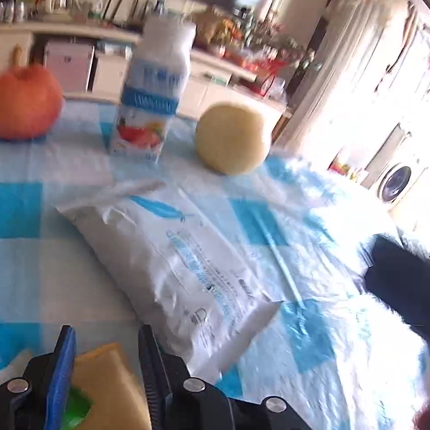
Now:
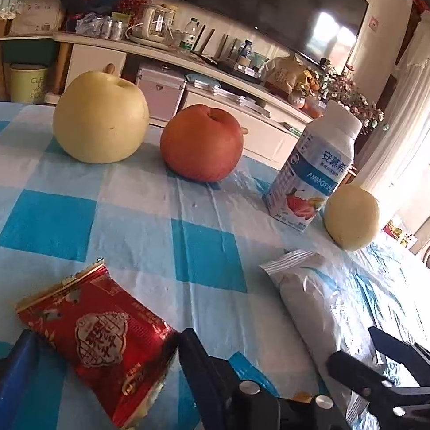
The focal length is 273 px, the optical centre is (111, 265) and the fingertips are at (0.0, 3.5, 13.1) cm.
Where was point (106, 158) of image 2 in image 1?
out of view
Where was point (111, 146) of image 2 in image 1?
out of view
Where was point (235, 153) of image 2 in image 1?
[49, 103]
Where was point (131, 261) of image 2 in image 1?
out of view
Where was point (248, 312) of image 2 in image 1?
[33, 258]
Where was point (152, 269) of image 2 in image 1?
out of view
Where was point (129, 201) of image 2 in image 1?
out of view
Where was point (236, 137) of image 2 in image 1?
[48, 89]
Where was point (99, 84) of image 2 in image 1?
out of view
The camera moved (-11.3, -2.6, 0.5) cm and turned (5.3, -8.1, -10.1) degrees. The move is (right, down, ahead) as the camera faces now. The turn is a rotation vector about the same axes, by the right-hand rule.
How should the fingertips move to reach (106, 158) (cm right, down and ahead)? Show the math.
Match in image 1: out of view, so can't triangulate
Depth ≈ 21.1 cm
Right of the camera ≈ -0.5 cm
Down from the camera ≈ -8.7 cm
Offset = (right, down, depth) - fingertips = (-0.5, -8.7, 21.1) - (0.0, 3.5, 13.1) = (-0.5, -12.2, 8.0) cm
Would closing now pinch that exact spot? no
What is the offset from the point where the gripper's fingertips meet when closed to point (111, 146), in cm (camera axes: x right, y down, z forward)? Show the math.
Match in image 1: out of view, so can't triangulate
Depth ≈ 19.9 cm
Right of the camera ≈ 0.0 cm
Down from the camera ≈ -9.3 cm
Offset = (right, down, depth) - fingertips = (0.0, -9.3, 19.9) - (0.0, 3.5, 13.1) = (0.0, -12.8, 6.8) cm
Would closing now pinch that exact spot? no
